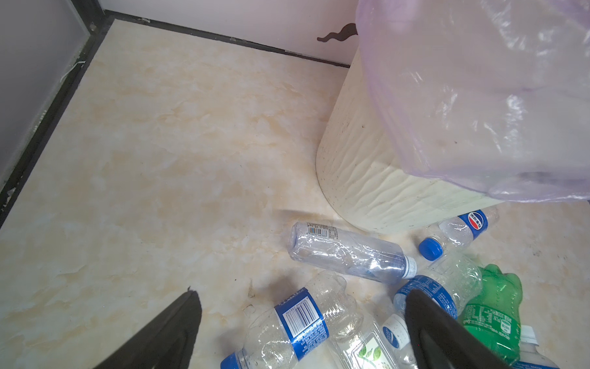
Can you tell how far the point at [321, 127] is from the camera?
[A] 43.2 cm [B] 71.1 cm [C] 117.0 cm
A

Can you tell how far the point at [162, 349] is from the camera?
[A] 13.4 cm [B] 7.4 cm
B

Can you tell how far the point at [275, 115] is from the camera?
[A] 41.9 cm [B] 21.3 cm
A

Can you tell how far the point at [256, 259] is from the camera?
[A] 54.2 cm [B] 95.3 cm [C] 30.9 cm
C

Can you tell how far the point at [335, 199] is from the camera?
[A] 16.4 cm [B] 34.2 cm
B

Can you tell how far the point at [265, 119] is from the camera?
[A] 26.1 cm [B] 64.2 cm [C] 40.9 cm [D] 16.6 cm
C

